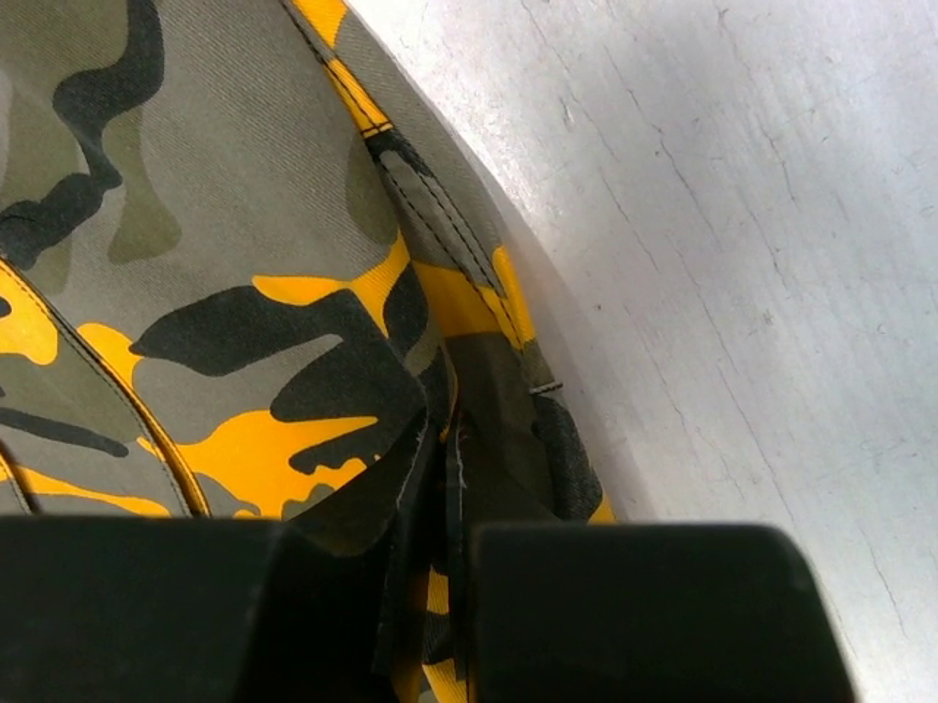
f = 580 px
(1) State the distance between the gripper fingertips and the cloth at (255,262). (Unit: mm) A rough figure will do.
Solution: around 63 millimeters
